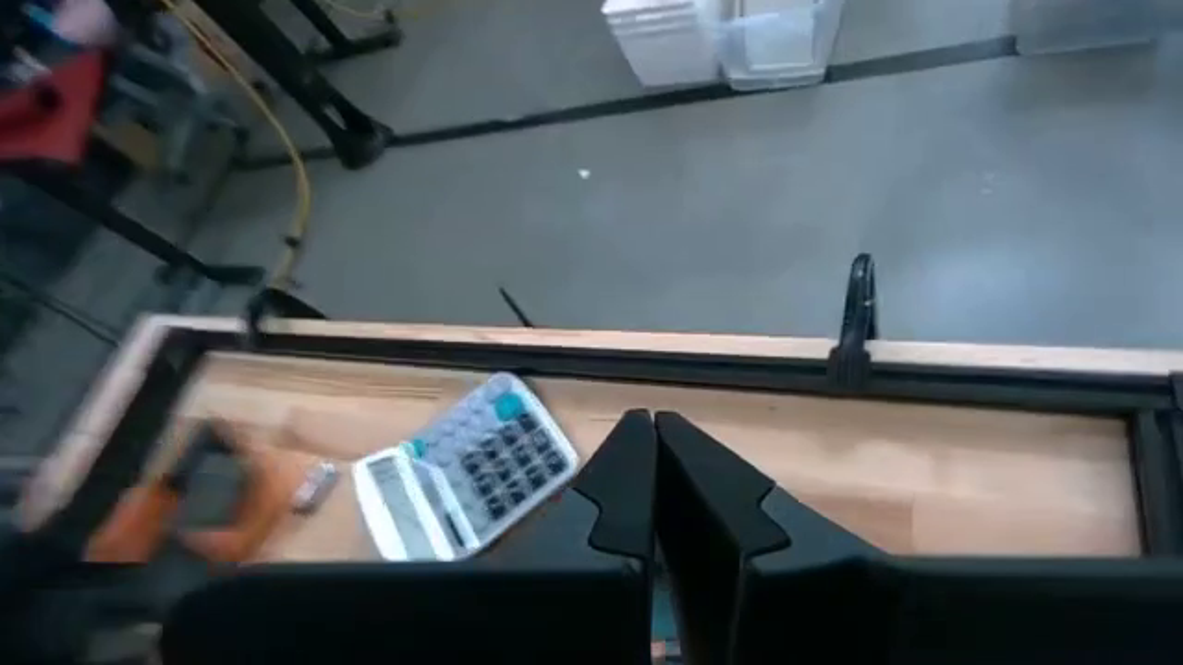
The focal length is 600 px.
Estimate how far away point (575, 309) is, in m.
1.698
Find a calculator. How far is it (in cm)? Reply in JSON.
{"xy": [450, 486], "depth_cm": 44.7}
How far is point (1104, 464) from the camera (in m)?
0.319
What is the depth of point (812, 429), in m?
0.389
